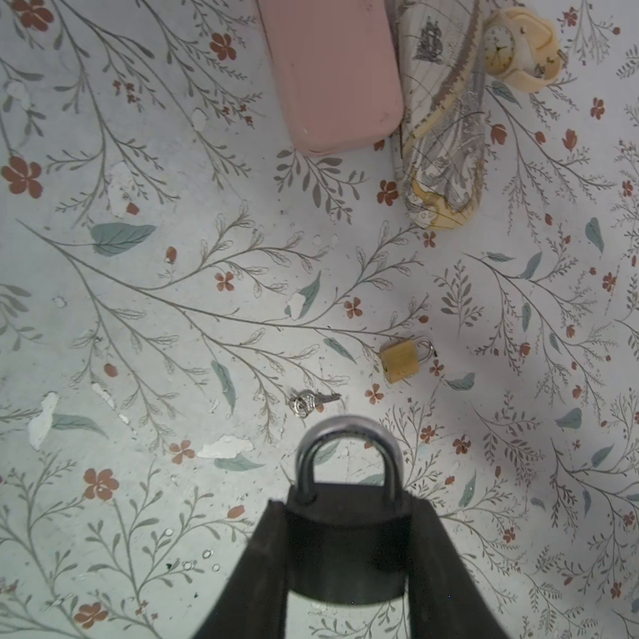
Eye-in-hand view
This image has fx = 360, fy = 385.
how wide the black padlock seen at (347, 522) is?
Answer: 2.9 centimetres wide.
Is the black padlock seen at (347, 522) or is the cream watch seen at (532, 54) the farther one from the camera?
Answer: Probably the cream watch.
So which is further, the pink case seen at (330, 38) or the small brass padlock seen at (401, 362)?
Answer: The more distant is the small brass padlock.
